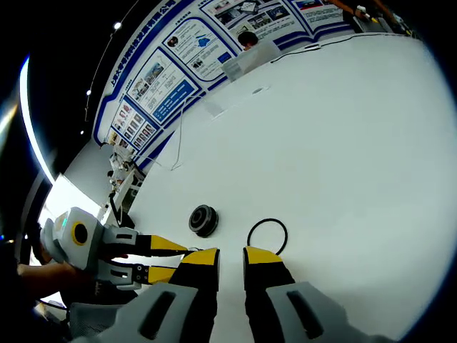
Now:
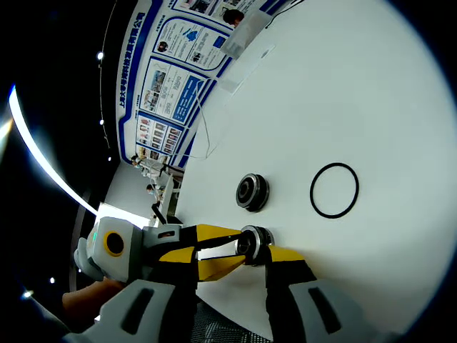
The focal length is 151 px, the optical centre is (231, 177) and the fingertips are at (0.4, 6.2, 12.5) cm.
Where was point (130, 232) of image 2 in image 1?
[94, 226]
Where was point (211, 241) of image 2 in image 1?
[161, 251]
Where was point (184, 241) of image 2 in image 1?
[139, 246]
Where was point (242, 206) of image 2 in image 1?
[192, 229]
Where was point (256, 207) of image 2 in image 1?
[204, 234]
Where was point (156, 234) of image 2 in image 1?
[115, 234]
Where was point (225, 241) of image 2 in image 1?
[172, 253]
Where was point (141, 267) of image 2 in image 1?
[97, 259]
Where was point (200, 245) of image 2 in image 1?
[151, 252]
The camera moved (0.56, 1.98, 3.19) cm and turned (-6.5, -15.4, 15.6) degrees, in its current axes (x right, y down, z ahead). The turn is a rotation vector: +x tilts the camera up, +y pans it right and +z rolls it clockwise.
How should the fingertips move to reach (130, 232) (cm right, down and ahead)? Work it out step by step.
In image 1: (94, 226)
Lens distortion: too large to triangulate
Depth by eye ≈ 13.2 cm
Right of the camera ≈ -11.2 cm
Down from the camera ≈ 6.1 cm
Offset = (right, down, depth) - fingertips = (-11.2, 6.1, 13.2) - (0.4, 6.2, 12.5) = (-11.6, -0.1, 0.7) cm
Between the fingers? no
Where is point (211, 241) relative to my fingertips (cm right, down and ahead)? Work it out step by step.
In image 1: (161, 251)
Lens distortion: too large to triangulate
Depth by eye ≈ 14.5 cm
Right of the camera ≈ -2.0 cm
Down from the camera ≈ 6.7 cm
Offset = (right, down, depth) - fingertips = (-2.0, 6.7, 14.5) - (0.4, 6.2, 12.5) = (-2.4, 0.5, 2.0) cm
Between the fingers? no
